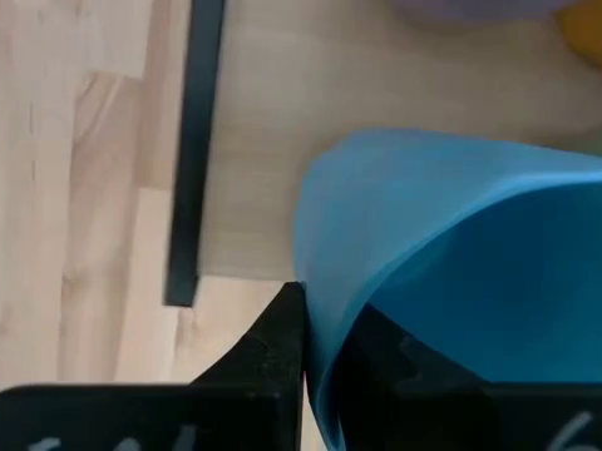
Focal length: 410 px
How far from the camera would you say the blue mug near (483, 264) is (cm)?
14.3 cm
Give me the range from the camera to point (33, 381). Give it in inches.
12.4 in
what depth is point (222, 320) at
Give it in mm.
332 mm
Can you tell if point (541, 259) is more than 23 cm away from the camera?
No
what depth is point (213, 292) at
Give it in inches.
12.9 in
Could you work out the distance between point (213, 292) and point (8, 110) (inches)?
7.9 in
